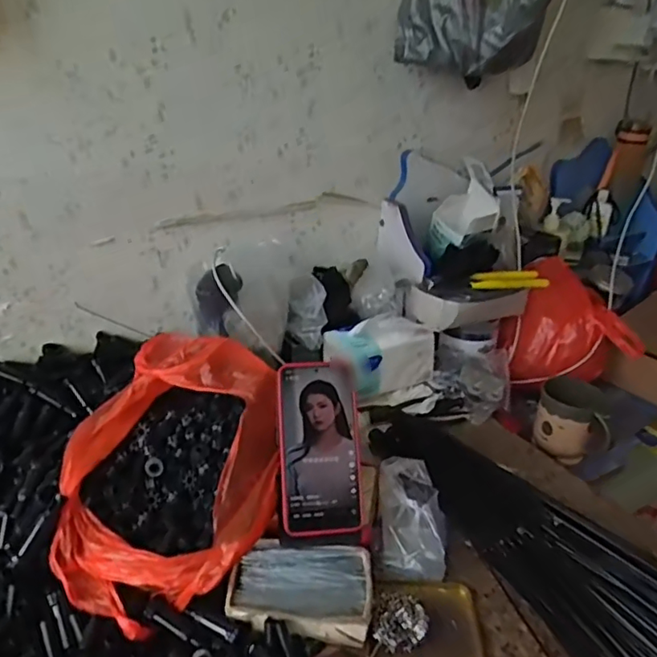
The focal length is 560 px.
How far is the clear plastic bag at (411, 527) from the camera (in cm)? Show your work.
Edge pixels: (412, 459), (409, 582)
Physical span ≈ 13.0 cm
Apparent span = √((412 - 409)² + (582 - 459)²) = 123 px
Distance = focal length · physical span / apparent span = 560 · 13.0 / 123 = 59.2 cm
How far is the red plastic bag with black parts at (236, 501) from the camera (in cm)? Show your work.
Edge pixels: (149, 340), (147, 637)
Physical span ≈ 30.0 cm
Apparent span = √((149 - 147)² + (637 - 340)²) = 297 px
Distance = focal length · physical span / apparent span = 560 · 30.0 / 297 = 56.6 cm
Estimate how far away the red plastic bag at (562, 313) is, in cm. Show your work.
Edge pixels: (497, 344), (644, 344)
Physical span ≈ 24.5 cm
Apparent span = 644 - 497 = 147 px
Distance = focal length · physical span / apparent span = 560 · 24.5 / 147 = 93.3 cm
